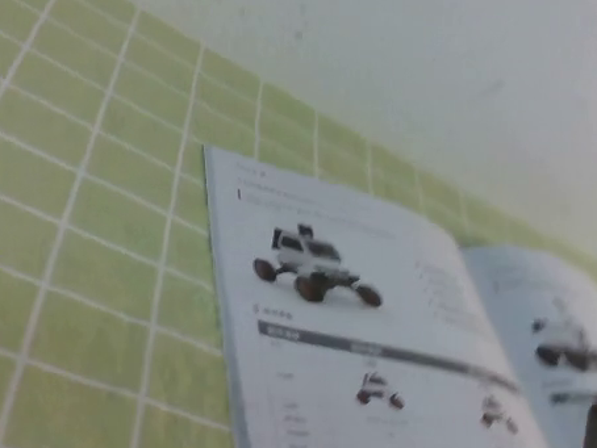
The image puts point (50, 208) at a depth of 370 mm.
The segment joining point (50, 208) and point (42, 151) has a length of 38 mm.
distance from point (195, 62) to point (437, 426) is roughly 294 mm
